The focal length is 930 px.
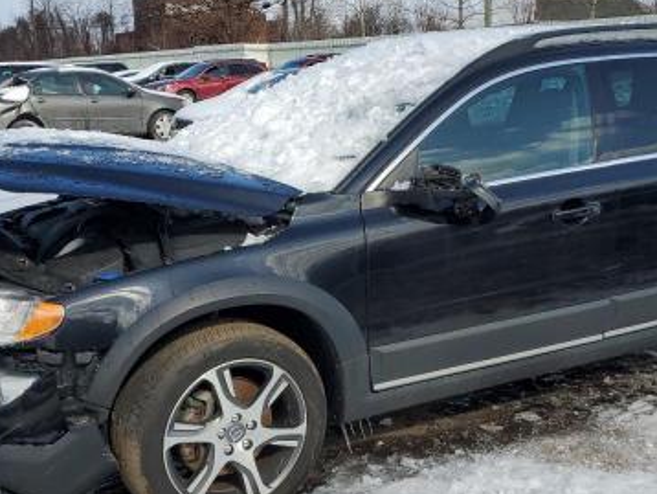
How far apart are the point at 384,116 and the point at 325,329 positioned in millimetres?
948

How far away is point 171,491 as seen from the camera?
10.2 feet

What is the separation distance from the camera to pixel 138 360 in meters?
3.11

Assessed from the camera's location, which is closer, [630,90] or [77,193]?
[77,193]

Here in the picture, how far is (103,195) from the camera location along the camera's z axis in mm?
3048

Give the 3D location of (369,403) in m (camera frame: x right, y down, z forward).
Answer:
(0.16, 0.60, 3.54)

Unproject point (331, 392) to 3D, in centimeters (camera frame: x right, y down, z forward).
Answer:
(1, 55, 351)

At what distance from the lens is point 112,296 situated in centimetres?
303

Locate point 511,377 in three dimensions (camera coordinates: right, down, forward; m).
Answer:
(0.76, 0.54, 3.83)

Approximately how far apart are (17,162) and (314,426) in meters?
1.40

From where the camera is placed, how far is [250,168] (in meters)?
3.86

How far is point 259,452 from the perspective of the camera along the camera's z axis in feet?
11.0

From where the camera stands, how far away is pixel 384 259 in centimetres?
346

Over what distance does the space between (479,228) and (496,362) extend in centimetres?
57

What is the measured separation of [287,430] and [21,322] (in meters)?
0.99

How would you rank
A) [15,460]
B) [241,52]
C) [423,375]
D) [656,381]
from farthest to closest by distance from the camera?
[241,52] → [656,381] → [423,375] → [15,460]

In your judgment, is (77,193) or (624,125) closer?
(77,193)

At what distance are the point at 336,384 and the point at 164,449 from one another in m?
0.71

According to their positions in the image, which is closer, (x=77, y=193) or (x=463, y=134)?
(x=77, y=193)

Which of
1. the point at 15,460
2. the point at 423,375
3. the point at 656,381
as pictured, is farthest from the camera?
the point at 656,381

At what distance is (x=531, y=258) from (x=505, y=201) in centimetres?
26

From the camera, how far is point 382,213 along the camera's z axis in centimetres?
348

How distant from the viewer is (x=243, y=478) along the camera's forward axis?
10.8 ft
